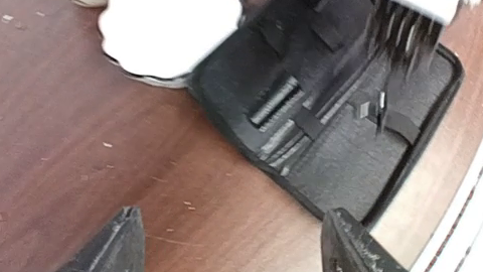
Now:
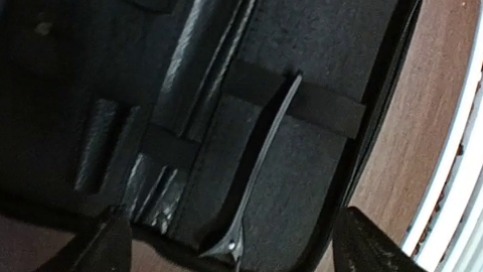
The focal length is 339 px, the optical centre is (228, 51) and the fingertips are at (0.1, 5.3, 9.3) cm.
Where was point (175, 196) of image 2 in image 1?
[298, 153]
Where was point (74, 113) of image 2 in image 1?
[273, 77]
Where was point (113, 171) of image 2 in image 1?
[273, 122]
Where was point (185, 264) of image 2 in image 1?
[287, 191]
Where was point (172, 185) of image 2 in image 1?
[298, 145]
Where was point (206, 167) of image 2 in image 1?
[324, 141]
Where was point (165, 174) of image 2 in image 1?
[299, 137]
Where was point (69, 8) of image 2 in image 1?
[292, 26]
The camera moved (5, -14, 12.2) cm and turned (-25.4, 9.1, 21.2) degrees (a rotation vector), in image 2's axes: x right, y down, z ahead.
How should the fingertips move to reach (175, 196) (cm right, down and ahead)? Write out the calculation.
In image 1: (298, 153)
Lens distortion: large, but it has little effect on this depth
Without the rotation = (298, 153) rotated by (25.4, -9.1, -21.2) degrees = (246, -19)
Disparity in y = -19 − 196 = -215 px
Pixels from centre = -19 − 51 = -70 px
Depth = (focal length × move down − pixels from centre × move ahead) / disparity = (339 × (-14) − (-70) × 12.2) / (-215) = (-4746 − (-854)) / (-215) = -3892 / (-215) = 18.1 cm
Right of the camera ≈ -3.1 cm
Down from the camera ≈ 8.3 cm
Offset = (right, down, depth) − fingertips = (-3.1, 8.3, 18.1) − (0.1, 5.3, 9.3) = (-3.2, 3.0, 8.8) cm
If I closed now, would that point be between the fingertips? no
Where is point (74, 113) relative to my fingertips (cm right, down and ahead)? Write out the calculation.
In image 1: (273, 77)
Lens distortion: large, but it has little effect on this depth
Without the rotation = (273, 77) rotated by (25.4, -9.1, -21.2) degrees = (198, -85)
Disparity in y = -85 − 113 = -198 px
Pixels from centre = -85 − 51 = -136 px
Depth = (focal length × move down − pixels from centre × move ahead) / disparity = (339 × (-14) − (-136) × 12.2) / (-198) = (-4746 − (-1659.2)) / (-198) = -3086.8 / (-198) = 15.6 cm
Right of the camera ≈ -7.7 cm
Down from the camera ≈ 3.1 cm
Offset = (right, down, depth) − fingertips = (-7.7, 3.1, 15.6) − (0.1, 5.3, 9.3) = (-7.8, -2.2, 6.3) cm
If I closed now, would that point be between the fingertips? no
